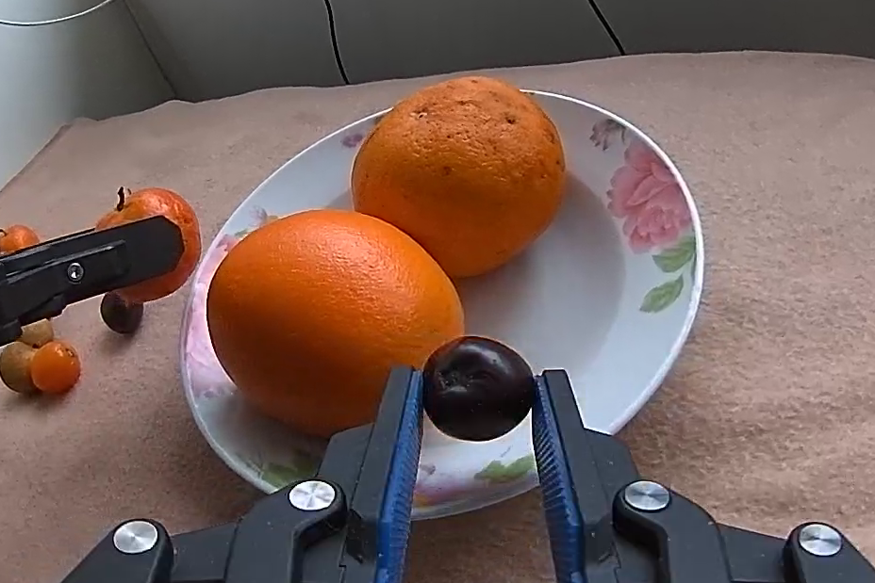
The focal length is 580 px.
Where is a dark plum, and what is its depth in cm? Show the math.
Location: (479, 385)
Edge pixels: (424, 388), (533, 388)
Span in pixels = 533 - 424 = 109 px
Actual span ≈ 2.2 cm
Distance from the camera = focal length · actual span / span in pixels = 580 · 2.2 / 109 = 11.7 cm
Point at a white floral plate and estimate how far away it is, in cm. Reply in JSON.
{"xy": [600, 300], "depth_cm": 17.6}
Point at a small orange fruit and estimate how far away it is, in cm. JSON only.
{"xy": [322, 300], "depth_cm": 13.7}
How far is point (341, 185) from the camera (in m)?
0.241
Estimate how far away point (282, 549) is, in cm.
6.6
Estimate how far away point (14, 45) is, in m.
0.400
